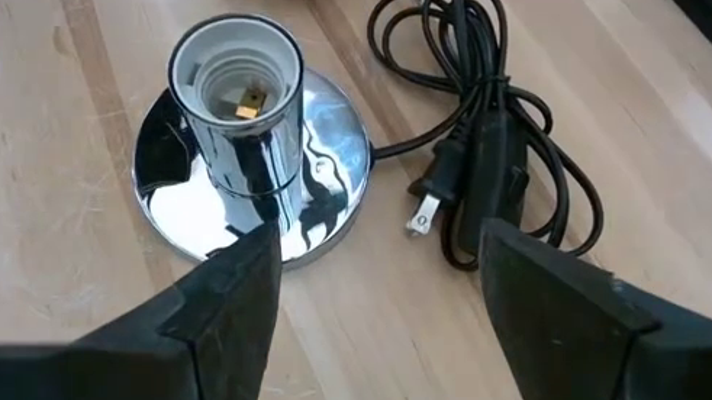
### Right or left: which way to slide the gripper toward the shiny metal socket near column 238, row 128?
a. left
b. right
a

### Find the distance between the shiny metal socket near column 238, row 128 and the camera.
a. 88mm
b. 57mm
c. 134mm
c

